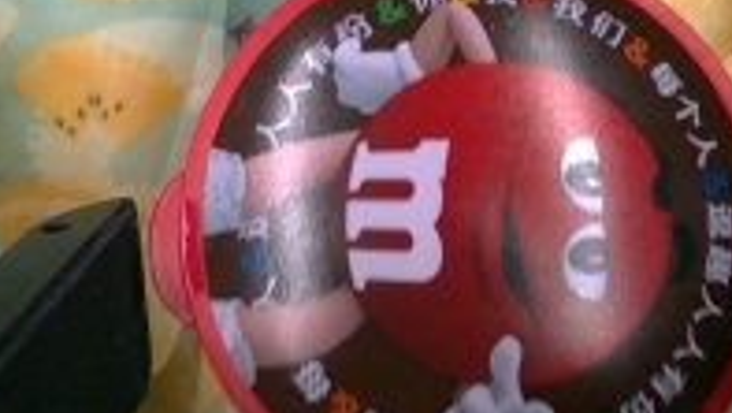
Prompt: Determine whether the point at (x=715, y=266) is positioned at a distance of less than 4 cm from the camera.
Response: no

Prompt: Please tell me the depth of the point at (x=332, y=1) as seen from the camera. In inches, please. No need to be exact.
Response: 3 in

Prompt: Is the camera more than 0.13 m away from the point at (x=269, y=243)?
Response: no

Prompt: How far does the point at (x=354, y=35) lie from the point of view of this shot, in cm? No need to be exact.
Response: 7 cm

